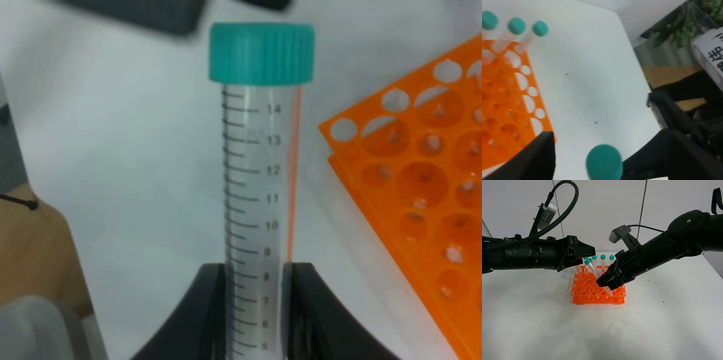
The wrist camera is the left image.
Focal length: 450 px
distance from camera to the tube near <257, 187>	0.10 metres
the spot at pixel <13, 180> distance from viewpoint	1.42 metres
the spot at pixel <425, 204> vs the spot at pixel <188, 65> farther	the spot at pixel <188, 65>
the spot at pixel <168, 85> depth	0.36 metres
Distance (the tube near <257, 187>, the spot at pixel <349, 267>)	0.21 metres
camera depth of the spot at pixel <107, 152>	0.37 metres
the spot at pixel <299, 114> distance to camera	0.32 metres
